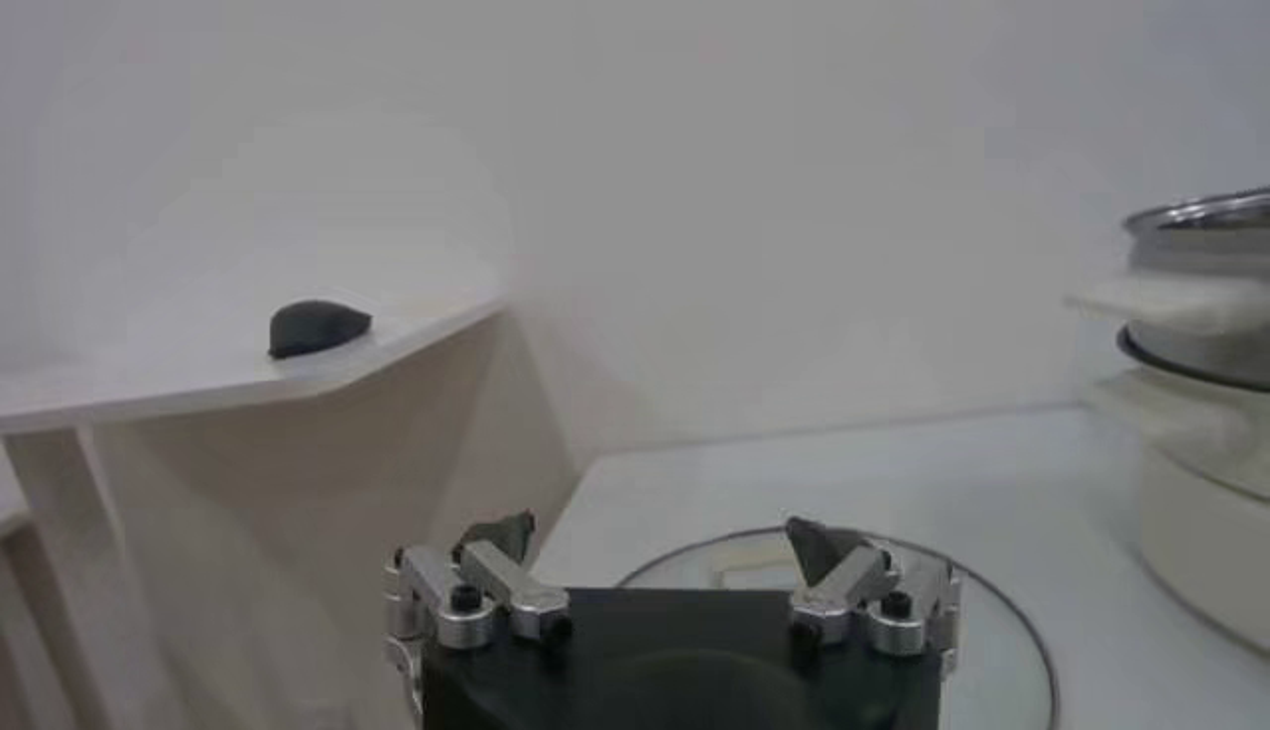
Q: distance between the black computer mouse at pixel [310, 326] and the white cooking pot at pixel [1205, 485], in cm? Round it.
That's roughly 62 cm.
